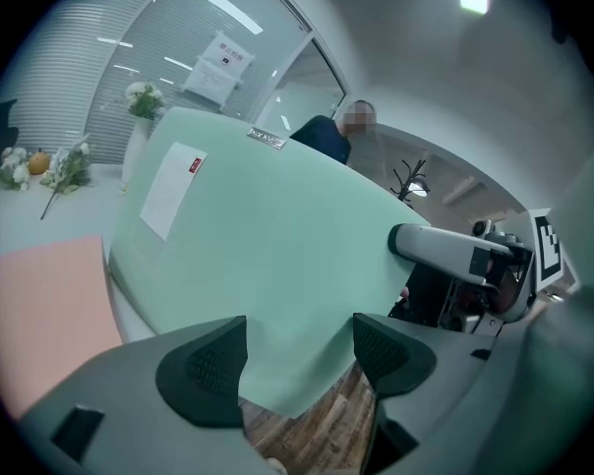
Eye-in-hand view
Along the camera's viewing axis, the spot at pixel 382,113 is 1.41 metres out.
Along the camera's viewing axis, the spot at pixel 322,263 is 0.10 metres out.
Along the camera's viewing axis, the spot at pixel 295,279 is 0.11 metres out.
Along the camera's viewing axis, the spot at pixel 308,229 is 0.10 metres out.
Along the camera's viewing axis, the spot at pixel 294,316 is 0.09 metres out.
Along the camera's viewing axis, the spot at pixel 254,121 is 1.06 metres out.
